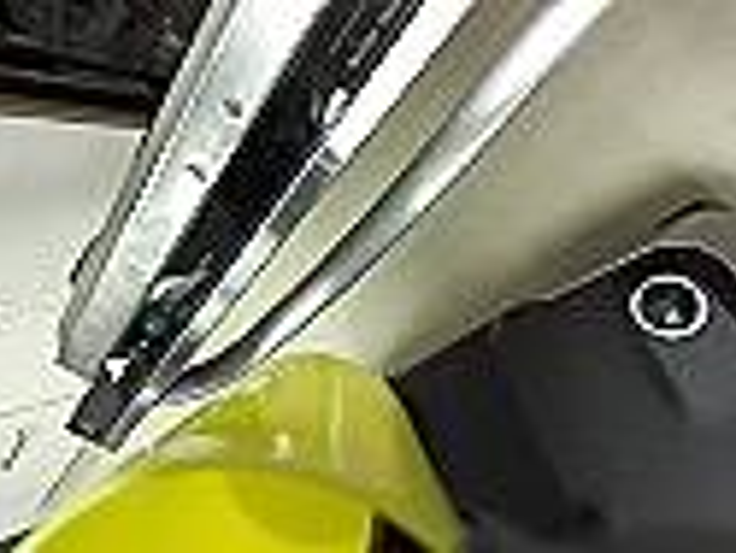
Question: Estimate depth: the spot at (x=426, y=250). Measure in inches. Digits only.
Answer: 37.3

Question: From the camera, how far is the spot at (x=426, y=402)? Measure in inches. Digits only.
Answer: 27.5

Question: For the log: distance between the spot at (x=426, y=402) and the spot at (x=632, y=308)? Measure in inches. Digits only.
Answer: 11.8

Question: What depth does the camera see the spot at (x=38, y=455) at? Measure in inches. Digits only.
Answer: 61.7

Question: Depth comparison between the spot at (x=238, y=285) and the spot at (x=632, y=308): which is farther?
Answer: spot at (x=632, y=308)

